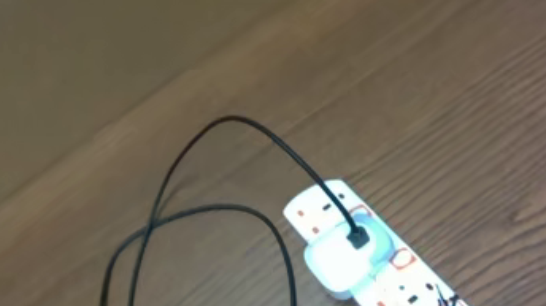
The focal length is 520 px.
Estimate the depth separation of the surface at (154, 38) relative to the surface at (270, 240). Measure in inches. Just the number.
3
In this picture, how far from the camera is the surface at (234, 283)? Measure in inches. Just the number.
20
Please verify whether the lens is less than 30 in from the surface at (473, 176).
yes
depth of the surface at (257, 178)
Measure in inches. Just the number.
22
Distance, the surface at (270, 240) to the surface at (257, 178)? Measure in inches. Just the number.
3
